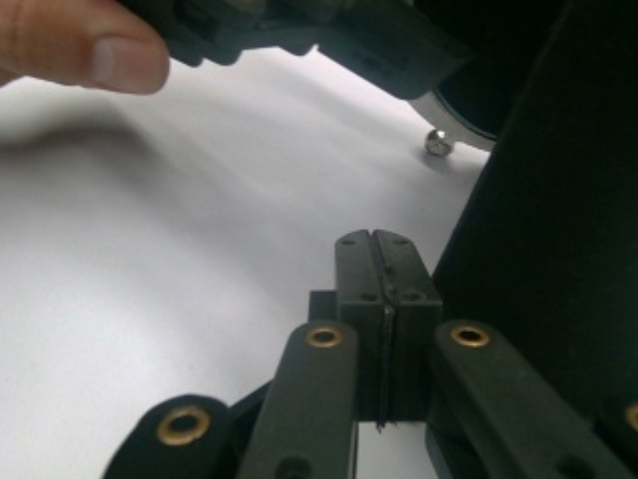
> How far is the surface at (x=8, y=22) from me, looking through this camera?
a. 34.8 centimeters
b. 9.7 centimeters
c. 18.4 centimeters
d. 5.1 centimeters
b. 9.7 centimeters
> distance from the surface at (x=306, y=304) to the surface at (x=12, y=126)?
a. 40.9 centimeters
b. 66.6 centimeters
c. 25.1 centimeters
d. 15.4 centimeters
d. 15.4 centimeters
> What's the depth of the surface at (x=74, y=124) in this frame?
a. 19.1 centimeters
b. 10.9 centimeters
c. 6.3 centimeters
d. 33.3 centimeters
a. 19.1 centimeters
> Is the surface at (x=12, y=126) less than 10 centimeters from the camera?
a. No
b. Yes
a. No
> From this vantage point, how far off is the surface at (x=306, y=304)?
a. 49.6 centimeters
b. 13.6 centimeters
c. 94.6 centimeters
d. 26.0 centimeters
b. 13.6 centimeters
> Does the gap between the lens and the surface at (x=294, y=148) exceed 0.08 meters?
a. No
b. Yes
b. Yes
